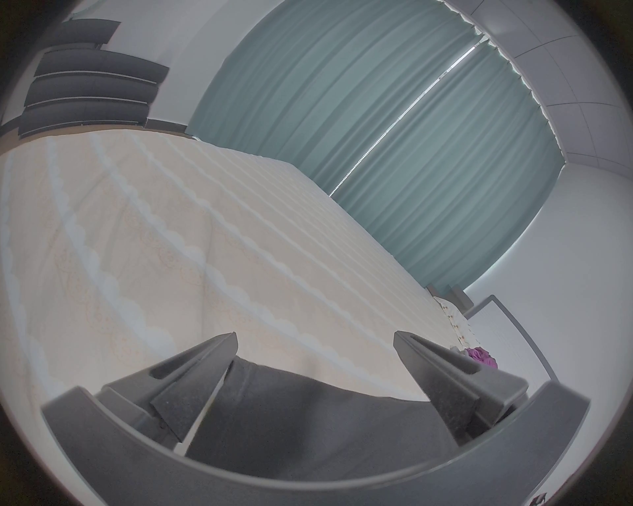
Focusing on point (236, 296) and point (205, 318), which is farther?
point (236, 296)

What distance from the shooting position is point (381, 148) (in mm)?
1123

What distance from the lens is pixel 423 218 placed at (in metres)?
1.260

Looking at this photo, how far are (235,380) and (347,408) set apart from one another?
0.105 metres

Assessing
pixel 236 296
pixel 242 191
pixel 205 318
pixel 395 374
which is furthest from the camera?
pixel 242 191

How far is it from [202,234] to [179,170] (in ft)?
0.492

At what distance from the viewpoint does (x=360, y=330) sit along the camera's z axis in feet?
0.785

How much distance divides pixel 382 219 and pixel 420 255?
50.1 cm

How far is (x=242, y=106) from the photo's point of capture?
1.158 meters

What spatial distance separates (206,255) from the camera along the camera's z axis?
15.3 centimetres

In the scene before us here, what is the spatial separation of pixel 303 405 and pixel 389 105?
1.619m

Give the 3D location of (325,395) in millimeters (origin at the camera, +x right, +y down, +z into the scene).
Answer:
(8, 120, 118)

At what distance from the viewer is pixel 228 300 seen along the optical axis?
0.456 ft

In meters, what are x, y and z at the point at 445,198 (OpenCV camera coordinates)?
(1.060, -0.454, 1.159)

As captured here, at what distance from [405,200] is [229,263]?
1.397 metres

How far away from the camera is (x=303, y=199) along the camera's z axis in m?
0.569

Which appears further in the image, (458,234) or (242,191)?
(458,234)

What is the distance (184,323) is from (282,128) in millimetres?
1550

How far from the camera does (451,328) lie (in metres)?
0.872

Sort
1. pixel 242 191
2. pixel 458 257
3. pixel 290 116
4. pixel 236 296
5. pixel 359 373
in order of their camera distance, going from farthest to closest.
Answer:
pixel 458 257 → pixel 290 116 → pixel 242 191 → pixel 359 373 → pixel 236 296

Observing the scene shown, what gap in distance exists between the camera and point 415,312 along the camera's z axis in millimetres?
537

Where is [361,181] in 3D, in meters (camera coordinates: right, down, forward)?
(0.352, -0.559, 1.244)

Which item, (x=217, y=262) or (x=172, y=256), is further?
(x=217, y=262)
